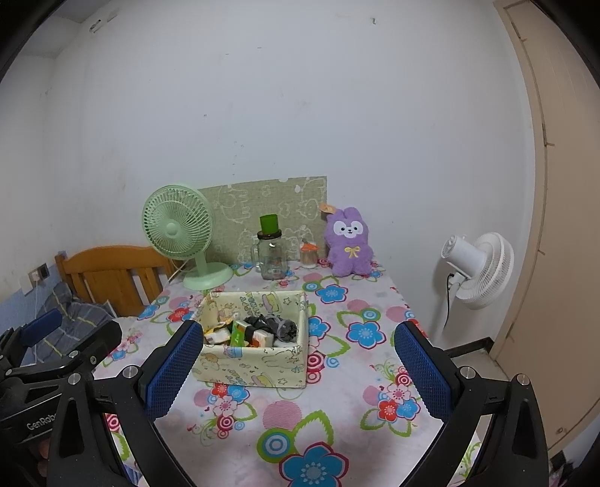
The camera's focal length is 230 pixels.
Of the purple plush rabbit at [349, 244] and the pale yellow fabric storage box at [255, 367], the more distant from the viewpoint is the purple plush rabbit.
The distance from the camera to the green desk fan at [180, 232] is 54.8 cm.
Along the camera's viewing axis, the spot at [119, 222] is 75.9 cm out.
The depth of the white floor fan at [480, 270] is 60.7 cm.
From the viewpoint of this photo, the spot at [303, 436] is 24.7 cm away.
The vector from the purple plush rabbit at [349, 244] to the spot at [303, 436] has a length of 52.7 cm.
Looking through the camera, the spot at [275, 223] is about 64.7 cm away.
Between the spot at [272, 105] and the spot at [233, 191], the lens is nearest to the spot at [272, 105].
